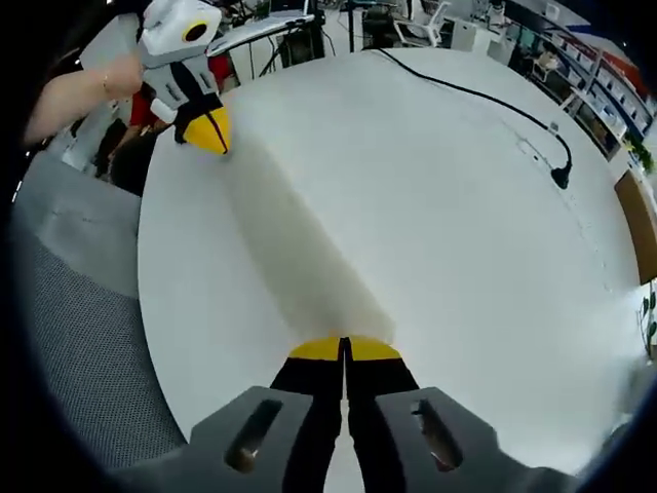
> I wonder if the spot at pixel <493, 298> is further away from the camera than the spot at pixel <267, 196>. (Y/N)
N
> Find any table. Give the pixel, then the depth in cm.
<431, 205>, 19.5 cm
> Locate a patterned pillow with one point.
Patterned pillow not visible
